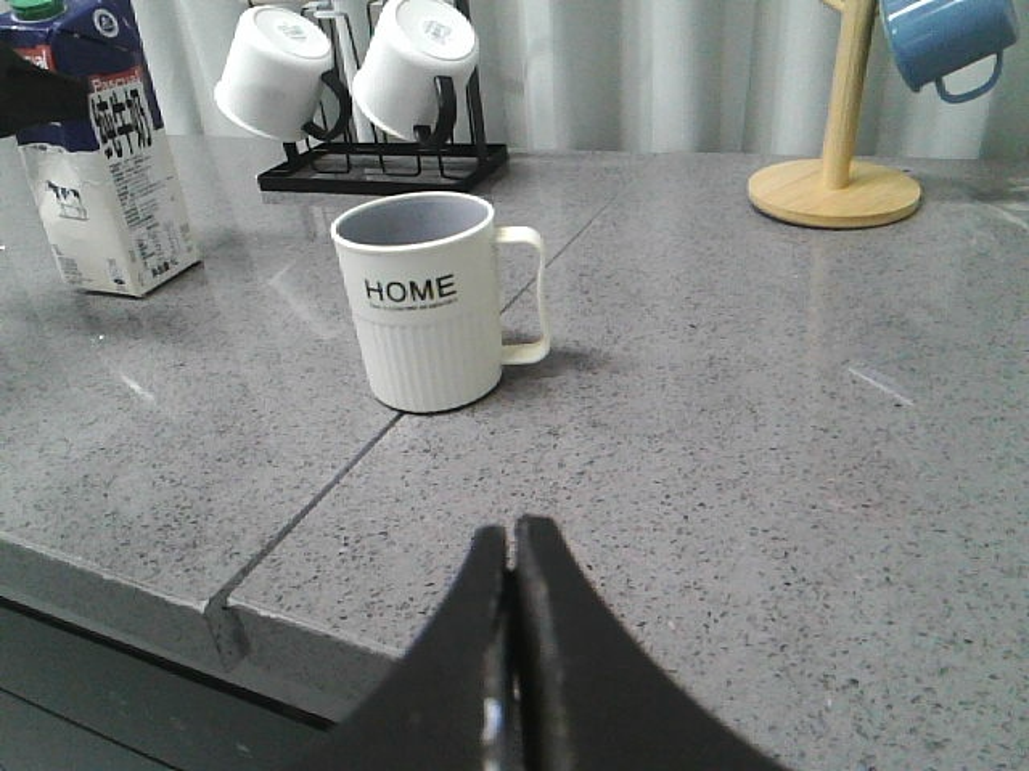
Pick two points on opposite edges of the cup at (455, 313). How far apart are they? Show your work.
Real size ~ 11.5 cm
Edge pixels: (425, 193), (477, 398)
Size in the image = sqrt((477 - 425)**2 + (398 - 193)**2) = 211 px
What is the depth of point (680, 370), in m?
0.44
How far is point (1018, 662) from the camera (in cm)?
26.3
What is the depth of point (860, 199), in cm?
59.9
